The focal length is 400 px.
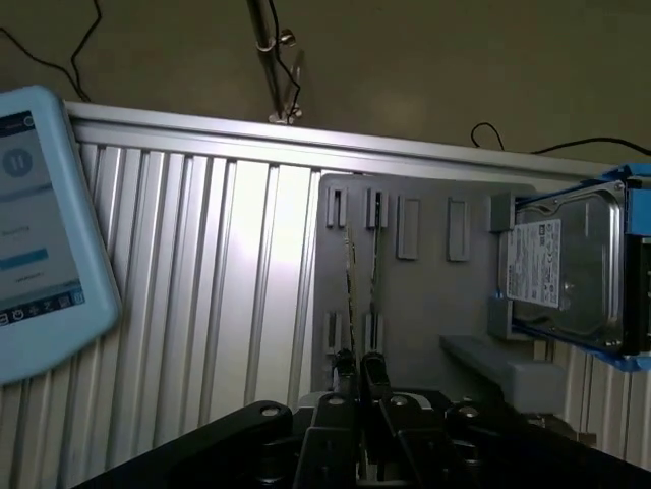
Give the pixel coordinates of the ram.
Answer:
[351,295]

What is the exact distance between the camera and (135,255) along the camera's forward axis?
36.4cm

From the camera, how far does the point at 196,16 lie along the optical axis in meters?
1.274

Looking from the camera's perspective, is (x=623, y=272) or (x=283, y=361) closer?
(x=623, y=272)

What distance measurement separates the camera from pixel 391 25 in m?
1.282

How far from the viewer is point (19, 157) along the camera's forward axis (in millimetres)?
321

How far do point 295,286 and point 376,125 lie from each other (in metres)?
1.001

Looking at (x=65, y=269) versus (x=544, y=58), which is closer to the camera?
(x=65, y=269)

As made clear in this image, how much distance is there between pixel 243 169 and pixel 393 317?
192 millimetres

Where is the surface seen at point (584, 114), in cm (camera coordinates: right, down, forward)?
(85.1, -44.1, 129.8)

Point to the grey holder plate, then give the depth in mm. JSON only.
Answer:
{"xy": [407, 295], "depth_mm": 362}

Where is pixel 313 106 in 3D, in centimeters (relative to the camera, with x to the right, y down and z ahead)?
(-3.4, -44.5, 124.8)

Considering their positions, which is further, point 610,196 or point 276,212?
point 276,212

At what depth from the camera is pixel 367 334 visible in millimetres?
344

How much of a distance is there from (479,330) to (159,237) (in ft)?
1.000

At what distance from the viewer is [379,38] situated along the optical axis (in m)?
1.277

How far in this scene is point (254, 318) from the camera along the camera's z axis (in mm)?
367

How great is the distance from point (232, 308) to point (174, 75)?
114.8 cm

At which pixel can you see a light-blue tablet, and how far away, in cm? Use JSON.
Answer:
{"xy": [32, 223], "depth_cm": 32.3}

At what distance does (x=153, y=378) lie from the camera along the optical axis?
35.9cm
